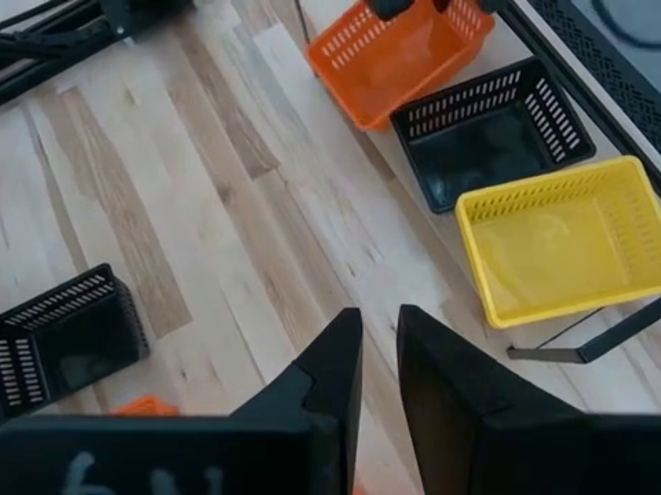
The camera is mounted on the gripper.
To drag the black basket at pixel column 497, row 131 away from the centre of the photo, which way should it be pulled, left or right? right
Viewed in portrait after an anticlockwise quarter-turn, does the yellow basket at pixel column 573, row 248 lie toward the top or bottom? top
